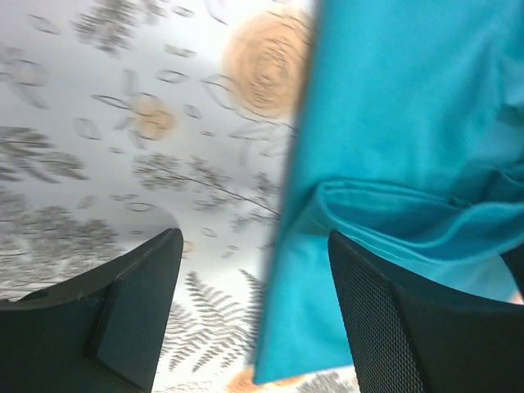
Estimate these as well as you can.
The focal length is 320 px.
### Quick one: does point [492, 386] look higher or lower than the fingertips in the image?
lower

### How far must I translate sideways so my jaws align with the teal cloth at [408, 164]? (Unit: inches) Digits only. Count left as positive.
-3.2

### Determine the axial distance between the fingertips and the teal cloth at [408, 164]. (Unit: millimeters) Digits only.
40

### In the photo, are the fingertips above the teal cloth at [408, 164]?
no

